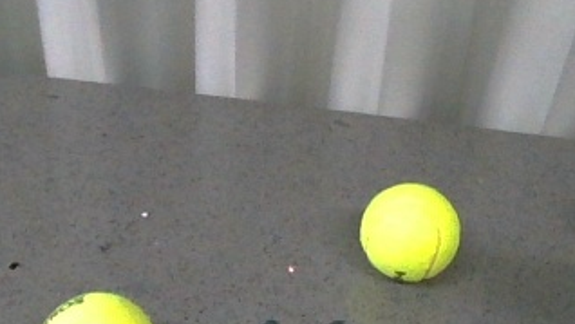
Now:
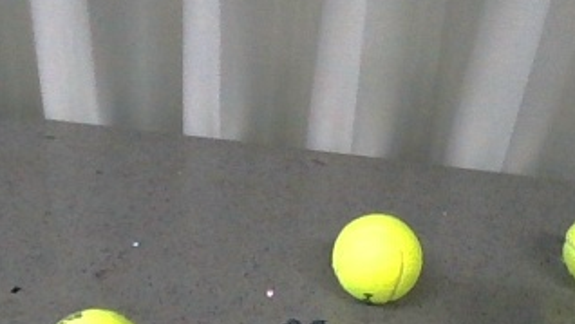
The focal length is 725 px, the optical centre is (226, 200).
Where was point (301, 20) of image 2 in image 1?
out of view
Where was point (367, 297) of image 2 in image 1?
[399, 275]
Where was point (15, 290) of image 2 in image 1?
[13, 266]
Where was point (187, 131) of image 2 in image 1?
[200, 89]
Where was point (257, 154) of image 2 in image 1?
[276, 115]
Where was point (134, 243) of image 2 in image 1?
[143, 213]
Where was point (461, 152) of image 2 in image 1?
[498, 113]
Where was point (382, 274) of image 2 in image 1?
[416, 250]
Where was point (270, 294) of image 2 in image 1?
[291, 270]
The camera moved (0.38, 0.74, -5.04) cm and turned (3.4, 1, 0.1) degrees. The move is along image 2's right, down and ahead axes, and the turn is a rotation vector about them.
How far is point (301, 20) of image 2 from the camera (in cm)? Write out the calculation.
Same point in image 1: out of view, so can't triangulate
Depth by eye ≈ 70.0 cm
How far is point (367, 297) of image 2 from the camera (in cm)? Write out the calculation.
Same point in image 1: (399, 275)
Lens distortion: small
With the camera's turn undone = (399, 275) rotated by (-3.4, -1, -0.1) degrees = (387, 318)
Disparity in y = 318 - 297 = 21 px
Pixels from centre = 318 - 200 = 118 px
Depth = (focal length × move down - pixels from centre × move ahead) / disparity = (725 × 0.74 - 118 × (-5.04)) / 21 = (536.5 - (-594.72)) / 21 = 1131.22 / 21 = 53.9 cm
